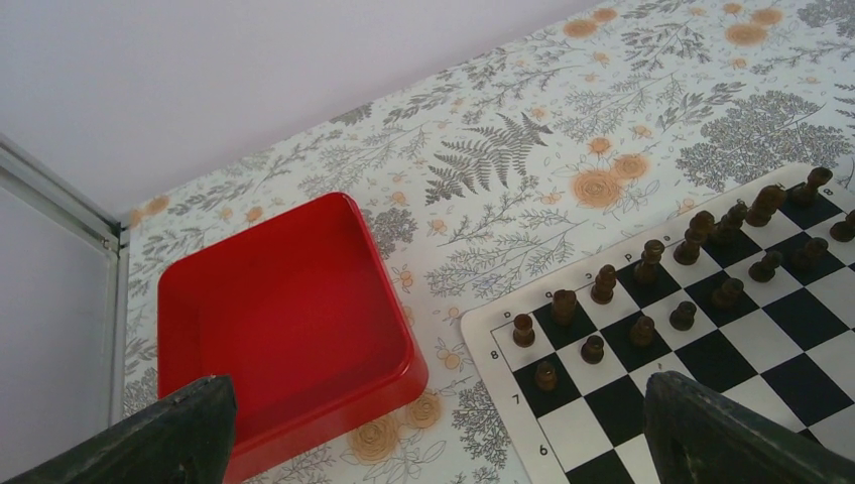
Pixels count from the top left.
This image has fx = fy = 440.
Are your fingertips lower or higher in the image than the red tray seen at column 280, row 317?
Lower
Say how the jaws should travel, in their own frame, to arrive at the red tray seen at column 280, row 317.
5.5 in to the left, 6.2 in down and 10.0 in forward
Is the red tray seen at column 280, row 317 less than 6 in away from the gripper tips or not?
No
